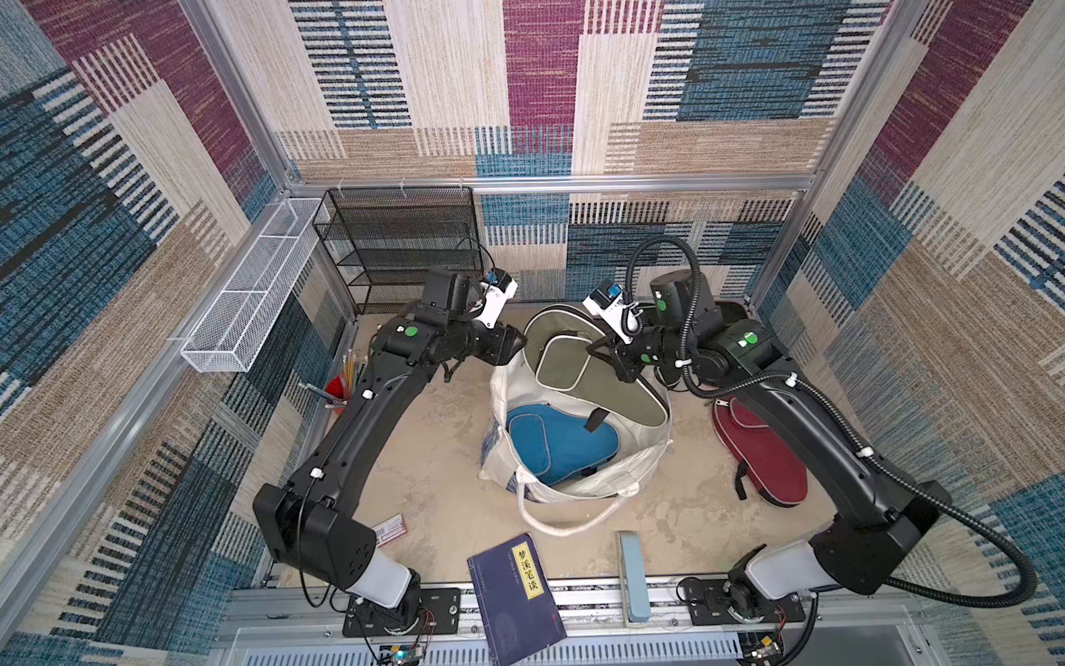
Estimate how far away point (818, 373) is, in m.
1.003
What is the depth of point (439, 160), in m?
0.927
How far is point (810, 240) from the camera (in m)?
1.017
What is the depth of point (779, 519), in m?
0.840
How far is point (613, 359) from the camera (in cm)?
60.4
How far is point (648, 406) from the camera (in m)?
0.683
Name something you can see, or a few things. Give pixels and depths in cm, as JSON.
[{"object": "black wire mesh shelf", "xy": [375, 230], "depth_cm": 107.5}]
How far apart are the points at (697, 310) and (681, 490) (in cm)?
52.8
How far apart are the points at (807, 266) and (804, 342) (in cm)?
18.9
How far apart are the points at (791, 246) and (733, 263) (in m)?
0.143
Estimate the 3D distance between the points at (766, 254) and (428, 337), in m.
1.016
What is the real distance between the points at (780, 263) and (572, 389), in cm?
75.0
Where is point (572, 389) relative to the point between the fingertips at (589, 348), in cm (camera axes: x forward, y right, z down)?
6.7, -2.2, 7.6
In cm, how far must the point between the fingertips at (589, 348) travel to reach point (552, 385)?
11.0
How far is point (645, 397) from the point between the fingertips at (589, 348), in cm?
12.1
